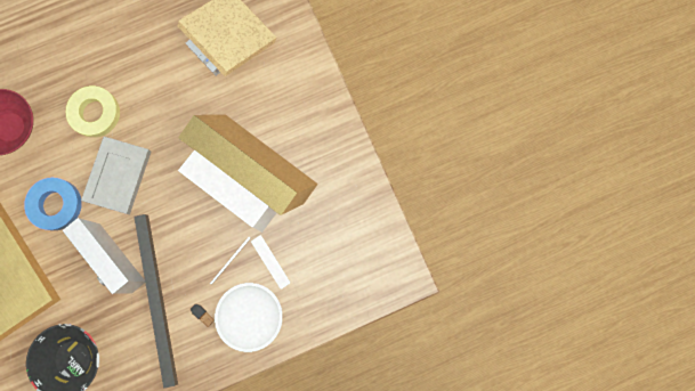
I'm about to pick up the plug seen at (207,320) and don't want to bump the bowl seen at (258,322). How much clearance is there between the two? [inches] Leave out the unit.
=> 0.3
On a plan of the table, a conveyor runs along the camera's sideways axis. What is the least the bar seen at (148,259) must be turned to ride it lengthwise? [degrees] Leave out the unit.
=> 78
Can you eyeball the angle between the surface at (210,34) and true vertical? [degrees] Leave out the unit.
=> 66
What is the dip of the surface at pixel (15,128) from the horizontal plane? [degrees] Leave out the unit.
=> 1
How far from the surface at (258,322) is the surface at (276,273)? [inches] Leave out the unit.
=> 2.5
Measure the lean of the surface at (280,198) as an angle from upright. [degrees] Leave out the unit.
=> 75
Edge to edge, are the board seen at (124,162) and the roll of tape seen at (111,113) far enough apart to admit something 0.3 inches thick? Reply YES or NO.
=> NO
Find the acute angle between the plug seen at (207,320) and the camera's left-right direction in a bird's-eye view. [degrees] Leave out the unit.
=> 43
